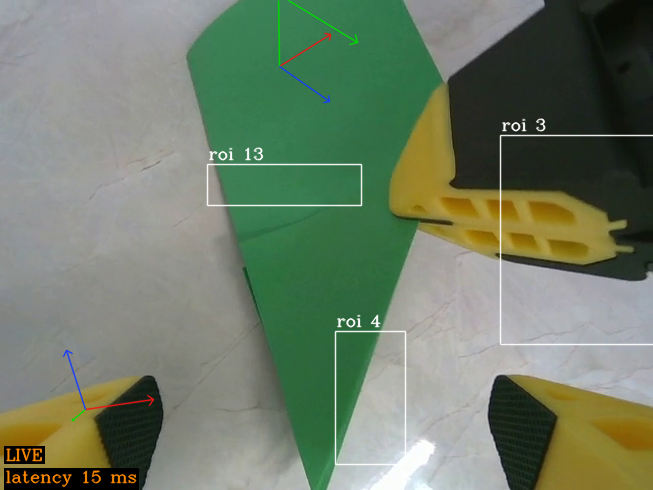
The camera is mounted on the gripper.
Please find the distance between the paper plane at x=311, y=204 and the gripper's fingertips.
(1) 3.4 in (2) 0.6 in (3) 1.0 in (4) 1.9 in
1
